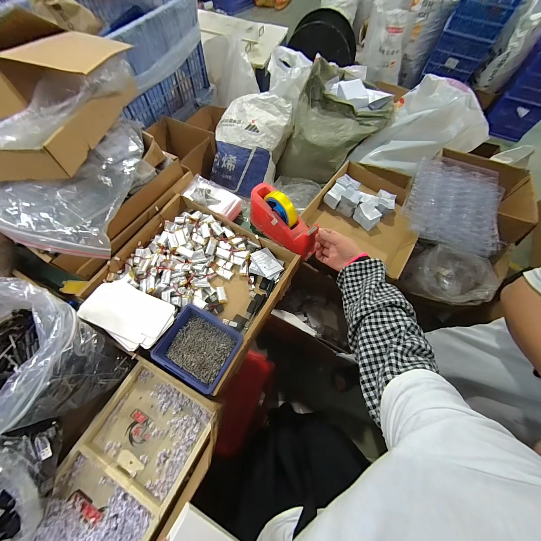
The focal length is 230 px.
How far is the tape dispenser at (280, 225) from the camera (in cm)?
56.8
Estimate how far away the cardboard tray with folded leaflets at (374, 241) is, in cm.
84.4
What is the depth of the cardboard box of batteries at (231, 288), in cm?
53.1
